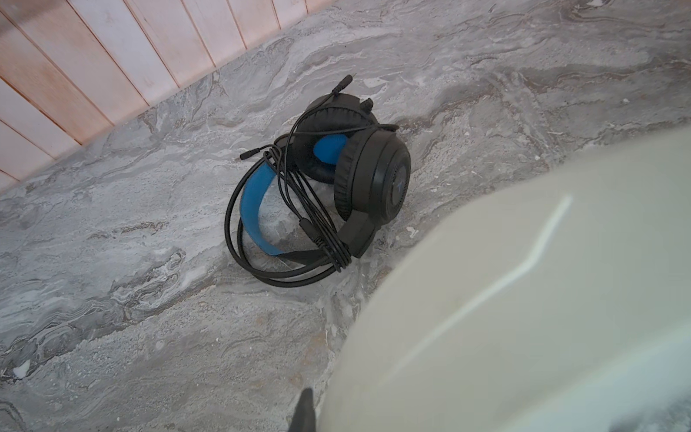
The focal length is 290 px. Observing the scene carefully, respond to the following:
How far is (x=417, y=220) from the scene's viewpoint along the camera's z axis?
358mm

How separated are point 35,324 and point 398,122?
1.787 ft

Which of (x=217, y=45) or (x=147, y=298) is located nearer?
(x=147, y=298)

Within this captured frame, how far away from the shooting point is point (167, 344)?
1.039 feet

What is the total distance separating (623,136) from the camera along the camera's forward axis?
385mm

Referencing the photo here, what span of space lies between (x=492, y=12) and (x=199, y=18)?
1.600 ft

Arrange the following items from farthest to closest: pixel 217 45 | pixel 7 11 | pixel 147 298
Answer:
pixel 217 45 → pixel 7 11 → pixel 147 298

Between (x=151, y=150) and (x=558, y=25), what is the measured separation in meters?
0.654

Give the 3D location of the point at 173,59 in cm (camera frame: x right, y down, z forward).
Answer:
(-30.8, -25.9, 51.9)

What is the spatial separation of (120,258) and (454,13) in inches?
24.73

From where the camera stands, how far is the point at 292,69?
0.506 metres

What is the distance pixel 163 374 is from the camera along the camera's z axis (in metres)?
0.302

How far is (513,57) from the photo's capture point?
1.525 ft

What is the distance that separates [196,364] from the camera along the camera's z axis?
304 millimetres

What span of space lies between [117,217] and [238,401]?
0.308m

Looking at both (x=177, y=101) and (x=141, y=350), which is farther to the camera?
(x=177, y=101)

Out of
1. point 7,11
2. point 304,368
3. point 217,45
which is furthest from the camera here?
point 217,45

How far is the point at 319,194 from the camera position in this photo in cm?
38.8

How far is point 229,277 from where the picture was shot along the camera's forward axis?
34.7 centimetres

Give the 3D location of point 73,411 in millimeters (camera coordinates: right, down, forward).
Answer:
(-304, 203, 292)

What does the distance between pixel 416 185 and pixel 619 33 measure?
374 mm

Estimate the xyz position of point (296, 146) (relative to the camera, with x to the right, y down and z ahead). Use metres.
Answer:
(-0.059, -0.074, 0.342)

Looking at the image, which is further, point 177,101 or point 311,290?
point 177,101
